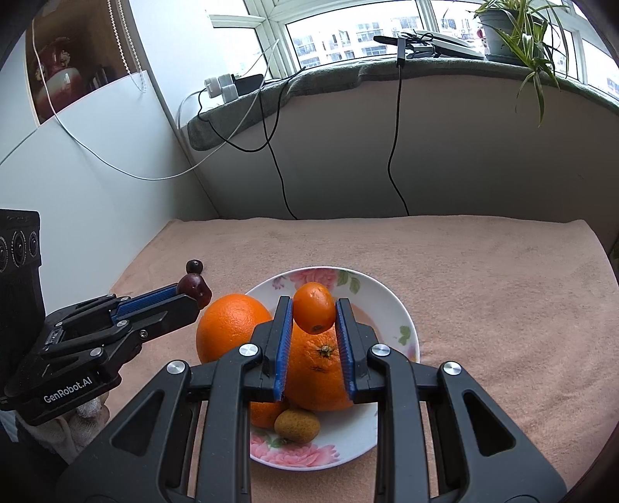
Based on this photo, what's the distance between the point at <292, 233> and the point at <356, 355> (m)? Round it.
0.26 metres
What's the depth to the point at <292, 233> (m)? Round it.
0.33 metres
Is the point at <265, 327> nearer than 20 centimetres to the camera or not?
yes
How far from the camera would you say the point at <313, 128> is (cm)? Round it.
38 centimetres
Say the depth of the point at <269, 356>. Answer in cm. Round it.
8 centimetres
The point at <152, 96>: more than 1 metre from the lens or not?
no
